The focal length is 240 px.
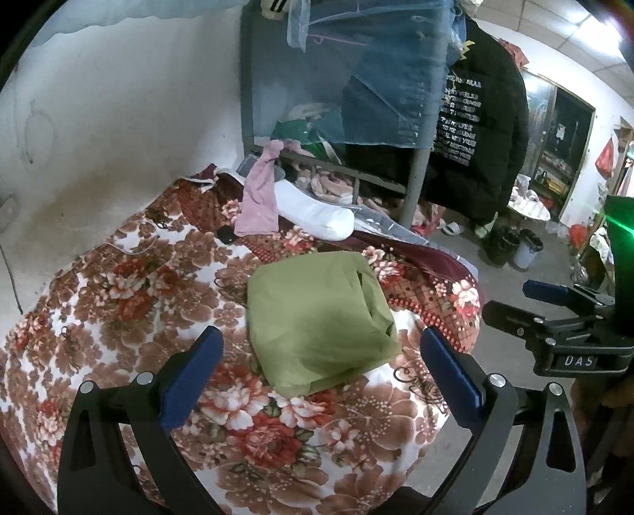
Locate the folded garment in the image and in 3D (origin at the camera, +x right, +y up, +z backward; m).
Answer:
[317,317], at (-0.008, -0.126, -0.544)

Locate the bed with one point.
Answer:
(119, 301)

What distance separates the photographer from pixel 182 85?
680mm

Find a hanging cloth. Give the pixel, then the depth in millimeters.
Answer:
(260, 198), 932 millimeters

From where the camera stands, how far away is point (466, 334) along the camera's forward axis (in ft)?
1.782

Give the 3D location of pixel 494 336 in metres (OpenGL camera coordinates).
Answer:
(1.112, -0.478, -1.222)

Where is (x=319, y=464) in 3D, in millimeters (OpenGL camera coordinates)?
(-2, -397, -358)

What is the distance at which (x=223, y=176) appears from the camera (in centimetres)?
97.8

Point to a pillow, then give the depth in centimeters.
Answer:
[317, 214], 84.9 centimeters

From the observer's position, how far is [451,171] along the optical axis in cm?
67.3

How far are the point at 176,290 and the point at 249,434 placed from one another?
19.18 inches

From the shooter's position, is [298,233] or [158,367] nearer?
[158,367]

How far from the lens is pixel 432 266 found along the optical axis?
0.659 metres

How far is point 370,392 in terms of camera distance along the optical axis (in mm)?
476

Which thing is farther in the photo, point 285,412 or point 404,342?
point 404,342

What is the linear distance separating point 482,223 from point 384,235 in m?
0.361

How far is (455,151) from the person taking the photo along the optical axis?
62.4 centimetres

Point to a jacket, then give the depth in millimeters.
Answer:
(476, 131), 543 millimeters

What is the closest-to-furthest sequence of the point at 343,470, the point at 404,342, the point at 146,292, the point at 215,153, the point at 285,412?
the point at 343,470, the point at 285,412, the point at 404,342, the point at 146,292, the point at 215,153

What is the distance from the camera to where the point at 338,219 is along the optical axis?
2.662 feet

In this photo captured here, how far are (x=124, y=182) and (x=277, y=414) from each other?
97.0 centimetres

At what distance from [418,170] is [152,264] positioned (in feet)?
3.115
